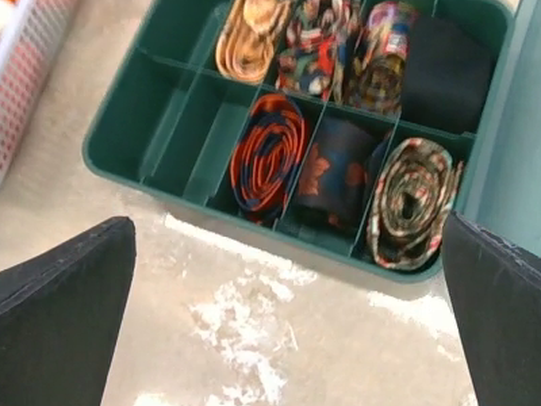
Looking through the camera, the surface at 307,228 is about seventeen inches away.
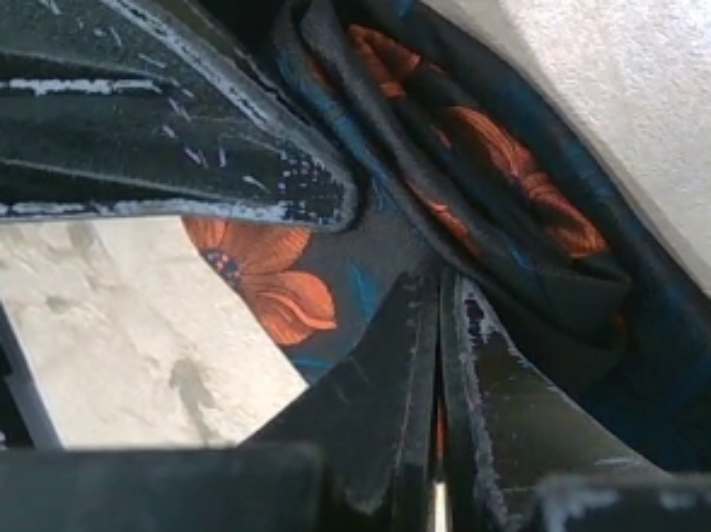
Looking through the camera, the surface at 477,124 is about six inches away.
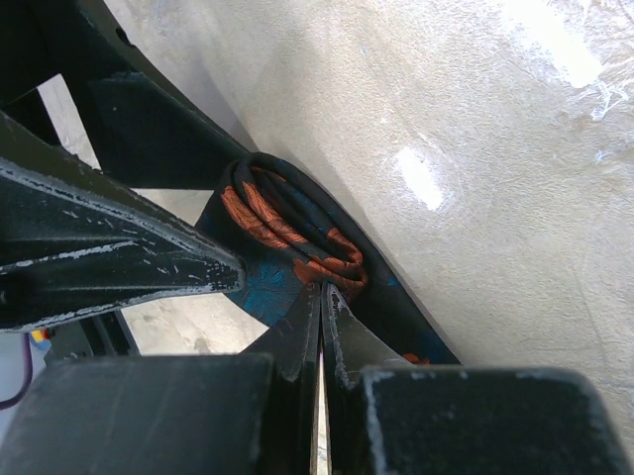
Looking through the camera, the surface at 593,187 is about four inches away.
